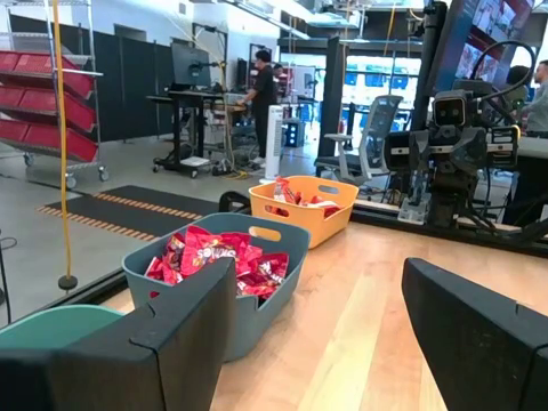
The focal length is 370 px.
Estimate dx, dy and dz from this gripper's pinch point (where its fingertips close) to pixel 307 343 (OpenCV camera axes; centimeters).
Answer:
(1.9, 12.2, 27.1)

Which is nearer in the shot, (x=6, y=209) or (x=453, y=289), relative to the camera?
(x=453, y=289)

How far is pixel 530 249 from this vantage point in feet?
2.110

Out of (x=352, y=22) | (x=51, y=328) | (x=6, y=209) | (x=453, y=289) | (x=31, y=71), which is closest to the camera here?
(x=453, y=289)

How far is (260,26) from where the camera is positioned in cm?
490.0

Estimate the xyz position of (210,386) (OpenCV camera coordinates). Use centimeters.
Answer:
(-1.4, 4.1, 8.4)

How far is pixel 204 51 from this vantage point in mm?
4458

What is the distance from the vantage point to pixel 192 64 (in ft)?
14.316

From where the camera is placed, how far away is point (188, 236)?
0.419 metres

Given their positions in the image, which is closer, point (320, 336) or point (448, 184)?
point (320, 336)

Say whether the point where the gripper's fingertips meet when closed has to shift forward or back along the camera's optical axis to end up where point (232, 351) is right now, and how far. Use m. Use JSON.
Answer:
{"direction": "forward", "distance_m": 0.227}

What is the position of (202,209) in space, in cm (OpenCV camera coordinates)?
(-65.3, 3.8, 346.0)

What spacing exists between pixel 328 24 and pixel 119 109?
2.887 metres

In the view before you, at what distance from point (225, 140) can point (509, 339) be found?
15.075ft

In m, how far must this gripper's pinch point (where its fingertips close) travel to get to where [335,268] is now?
0.452

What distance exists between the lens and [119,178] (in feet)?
14.024

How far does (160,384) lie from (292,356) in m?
0.325

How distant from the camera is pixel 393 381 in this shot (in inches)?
13.03

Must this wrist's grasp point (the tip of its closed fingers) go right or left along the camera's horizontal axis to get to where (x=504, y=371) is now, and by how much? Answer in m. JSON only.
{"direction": "right", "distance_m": 0.025}

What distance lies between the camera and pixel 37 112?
366.3 centimetres

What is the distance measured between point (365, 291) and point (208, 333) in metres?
0.440

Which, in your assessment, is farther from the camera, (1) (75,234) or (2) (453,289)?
(1) (75,234)

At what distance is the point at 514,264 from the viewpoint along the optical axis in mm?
598

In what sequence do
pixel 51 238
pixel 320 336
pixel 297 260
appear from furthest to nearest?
1. pixel 51 238
2. pixel 297 260
3. pixel 320 336

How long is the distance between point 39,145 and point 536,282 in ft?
14.059

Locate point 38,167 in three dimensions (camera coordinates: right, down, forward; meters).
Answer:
(-2.830, -0.459, 4.574)

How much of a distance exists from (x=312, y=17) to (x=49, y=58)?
3035 millimetres
